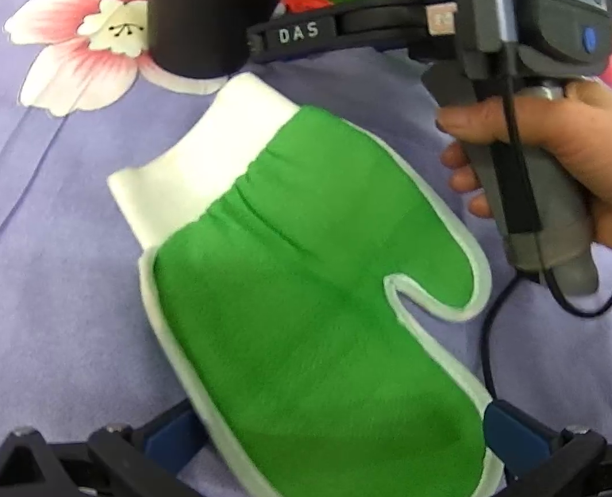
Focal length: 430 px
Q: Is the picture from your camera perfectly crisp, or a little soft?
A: A little soft
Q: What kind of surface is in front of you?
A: It is a purplish-blue fabric printed with large flowers.
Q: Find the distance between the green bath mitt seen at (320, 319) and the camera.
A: Maybe 16 centimetres.
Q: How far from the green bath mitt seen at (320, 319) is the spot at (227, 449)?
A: My estimate is 6 centimetres.
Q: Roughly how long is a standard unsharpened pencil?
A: A standard new pencil is about 19 centimetres long.
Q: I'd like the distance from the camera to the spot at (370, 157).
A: Approximately 18 centimetres.
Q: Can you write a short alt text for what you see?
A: A green mitt with white trim lies on floral fabric while a hand holds a dark grey device beside it.
